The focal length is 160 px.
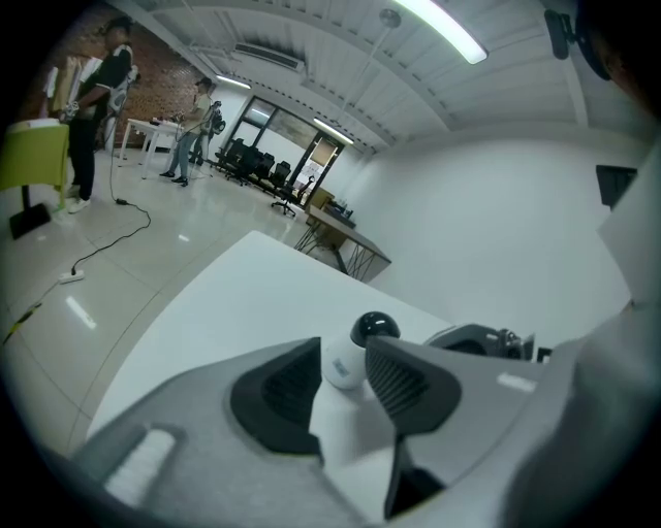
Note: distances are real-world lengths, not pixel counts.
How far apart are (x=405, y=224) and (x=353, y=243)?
44.03 inches

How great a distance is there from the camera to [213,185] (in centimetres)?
256.1

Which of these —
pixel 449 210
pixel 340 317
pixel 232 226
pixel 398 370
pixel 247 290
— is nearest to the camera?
pixel 398 370

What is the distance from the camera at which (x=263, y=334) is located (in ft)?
0.633

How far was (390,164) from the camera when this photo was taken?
2.826 m

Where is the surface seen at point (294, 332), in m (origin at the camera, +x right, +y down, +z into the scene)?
(-0.068, 0.110, 0.228)

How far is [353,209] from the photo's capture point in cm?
341.1

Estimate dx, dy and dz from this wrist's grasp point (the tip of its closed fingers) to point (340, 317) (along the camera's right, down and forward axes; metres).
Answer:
(-0.003, 0.066, 0.219)

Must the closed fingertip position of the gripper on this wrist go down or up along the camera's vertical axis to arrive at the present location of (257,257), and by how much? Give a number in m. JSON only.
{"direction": "up", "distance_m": 0.066}

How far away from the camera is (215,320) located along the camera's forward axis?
164mm

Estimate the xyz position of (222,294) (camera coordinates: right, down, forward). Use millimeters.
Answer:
(-174, 48, 201)

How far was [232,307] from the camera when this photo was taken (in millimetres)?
196

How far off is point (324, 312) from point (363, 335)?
15.4cm

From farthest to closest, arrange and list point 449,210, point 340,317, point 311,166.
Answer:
point 311,166 > point 449,210 > point 340,317

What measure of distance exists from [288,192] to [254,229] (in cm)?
187.8

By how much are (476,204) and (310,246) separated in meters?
2.471

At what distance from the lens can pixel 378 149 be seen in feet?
12.701

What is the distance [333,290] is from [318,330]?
6.23 inches

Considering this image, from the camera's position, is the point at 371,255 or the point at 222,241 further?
the point at 371,255

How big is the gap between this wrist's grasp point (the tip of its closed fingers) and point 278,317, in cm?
16.7

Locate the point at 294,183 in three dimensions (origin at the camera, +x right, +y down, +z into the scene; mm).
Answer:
(-1275, -2353, 4210)

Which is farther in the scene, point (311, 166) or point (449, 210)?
point (311, 166)

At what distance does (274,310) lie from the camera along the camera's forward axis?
24.0cm

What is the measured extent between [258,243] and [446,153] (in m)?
2.440

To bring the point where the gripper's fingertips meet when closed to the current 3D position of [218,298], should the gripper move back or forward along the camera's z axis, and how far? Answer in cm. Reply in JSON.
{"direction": "forward", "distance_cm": 8.1}

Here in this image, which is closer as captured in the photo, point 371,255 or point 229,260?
point 229,260

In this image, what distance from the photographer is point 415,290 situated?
127.7 centimetres
